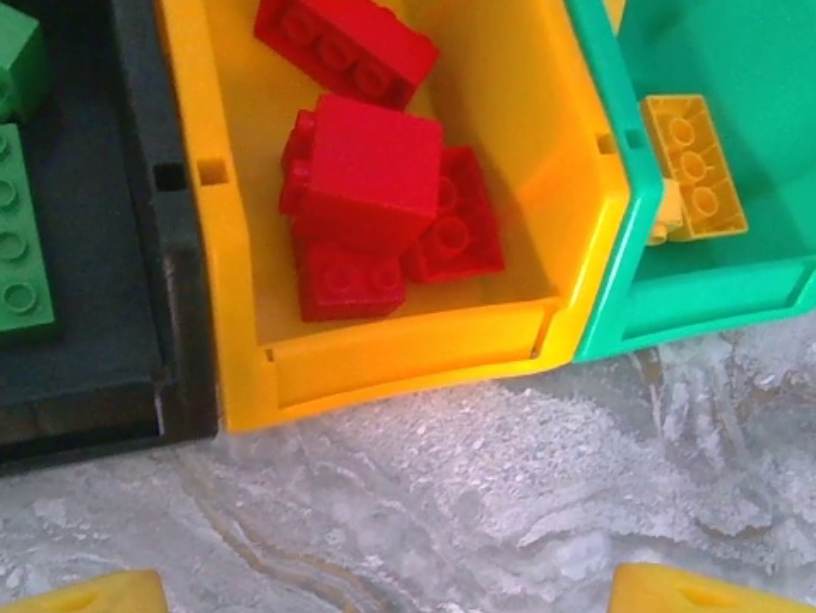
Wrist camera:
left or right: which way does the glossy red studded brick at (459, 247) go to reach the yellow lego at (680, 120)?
Right
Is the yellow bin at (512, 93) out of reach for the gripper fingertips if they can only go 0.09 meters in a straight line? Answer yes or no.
Yes
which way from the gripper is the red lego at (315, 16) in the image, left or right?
Left
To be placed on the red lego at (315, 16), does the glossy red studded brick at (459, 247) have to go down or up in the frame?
Up
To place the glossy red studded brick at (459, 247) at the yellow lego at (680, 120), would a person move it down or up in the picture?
Up
